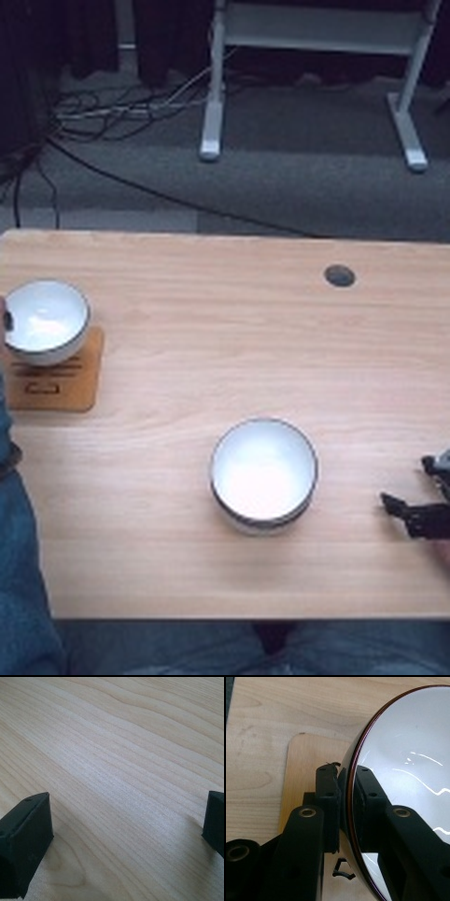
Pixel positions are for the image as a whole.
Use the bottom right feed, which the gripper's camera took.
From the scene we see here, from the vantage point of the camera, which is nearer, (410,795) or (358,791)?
(358,791)

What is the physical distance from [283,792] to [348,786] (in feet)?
0.28

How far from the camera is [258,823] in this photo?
15.8 centimetres

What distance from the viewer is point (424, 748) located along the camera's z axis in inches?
6.39

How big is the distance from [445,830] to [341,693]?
0.518ft

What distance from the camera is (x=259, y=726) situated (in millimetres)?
170

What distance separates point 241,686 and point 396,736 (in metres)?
0.14

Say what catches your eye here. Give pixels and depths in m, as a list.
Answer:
- coaster (302, 765): 0.173 m
- bowl (440, 779): 0.172 m

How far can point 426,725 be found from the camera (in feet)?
0.48

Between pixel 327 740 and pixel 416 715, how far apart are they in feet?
0.26

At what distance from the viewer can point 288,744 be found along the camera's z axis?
17.5cm

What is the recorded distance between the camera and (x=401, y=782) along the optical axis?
0.546 feet

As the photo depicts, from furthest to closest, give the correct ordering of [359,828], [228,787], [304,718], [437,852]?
[304,718] > [228,787] > [359,828] > [437,852]

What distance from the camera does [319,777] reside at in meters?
0.10

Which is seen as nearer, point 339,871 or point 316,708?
point 339,871

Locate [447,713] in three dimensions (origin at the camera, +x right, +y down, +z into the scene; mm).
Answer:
(75, -51, 141)

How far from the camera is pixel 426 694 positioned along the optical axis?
123 millimetres

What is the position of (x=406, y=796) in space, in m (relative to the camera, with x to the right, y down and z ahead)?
(0.056, 0.006, 0.168)
